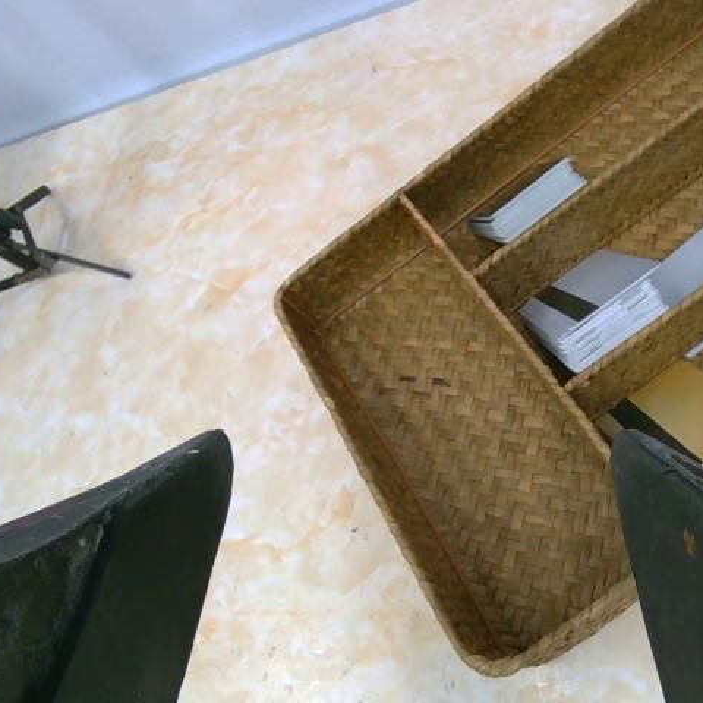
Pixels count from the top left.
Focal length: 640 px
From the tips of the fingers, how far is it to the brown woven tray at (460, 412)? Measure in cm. The Euclidean distance from the gripper fingertips to the brown woven tray at (460, 412) is 22.9cm.
